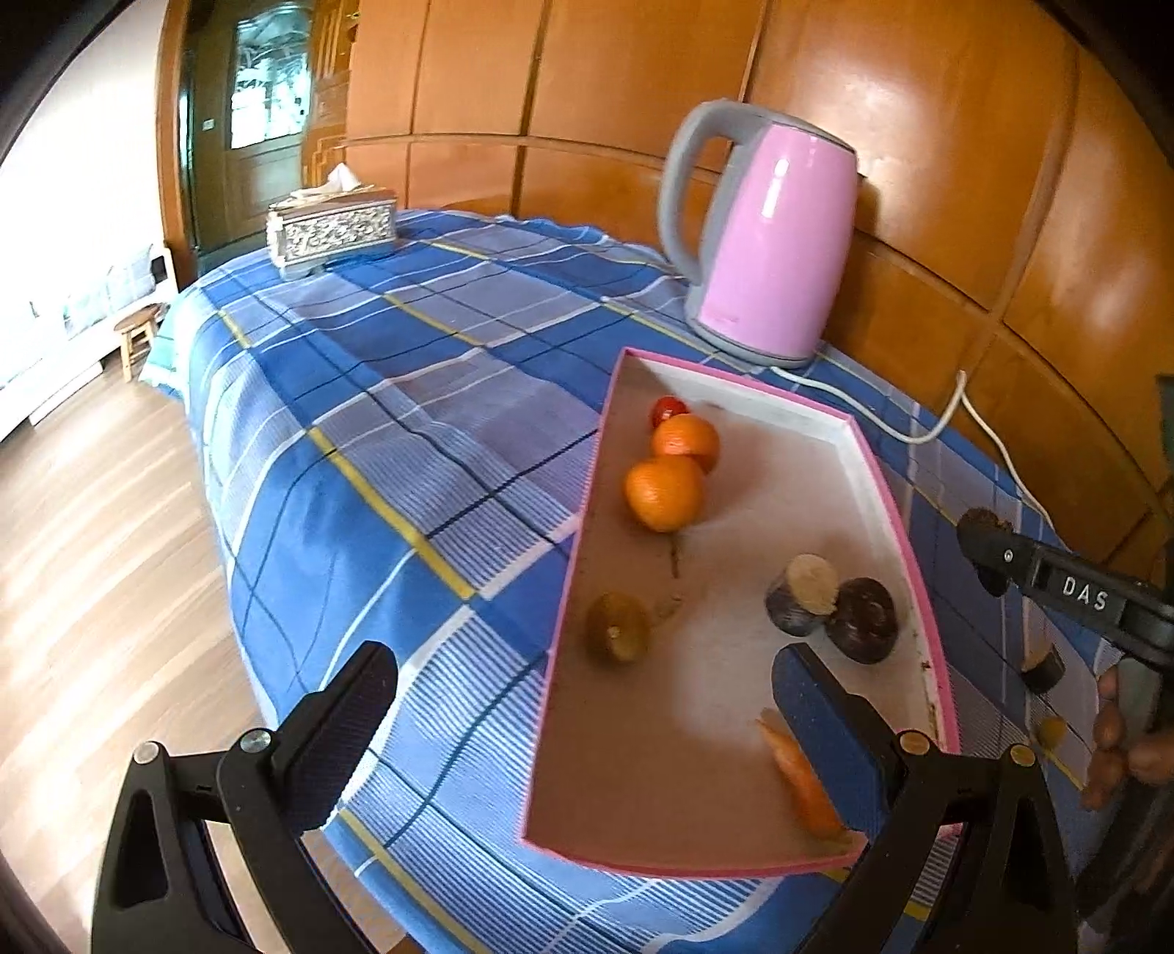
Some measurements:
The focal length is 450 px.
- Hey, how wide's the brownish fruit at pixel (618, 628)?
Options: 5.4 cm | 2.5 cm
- 2.5 cm
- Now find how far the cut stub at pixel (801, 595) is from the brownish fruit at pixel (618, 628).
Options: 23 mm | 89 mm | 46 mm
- 89 mm
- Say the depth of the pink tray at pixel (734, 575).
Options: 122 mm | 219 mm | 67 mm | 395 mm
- 219 mm
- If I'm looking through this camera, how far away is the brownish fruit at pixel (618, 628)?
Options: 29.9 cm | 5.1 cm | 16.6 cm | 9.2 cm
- 16.6 cm
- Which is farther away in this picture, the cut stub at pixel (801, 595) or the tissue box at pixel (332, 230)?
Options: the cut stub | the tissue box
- the tissue box
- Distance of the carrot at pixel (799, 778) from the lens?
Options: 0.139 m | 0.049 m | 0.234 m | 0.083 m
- 0.139 m
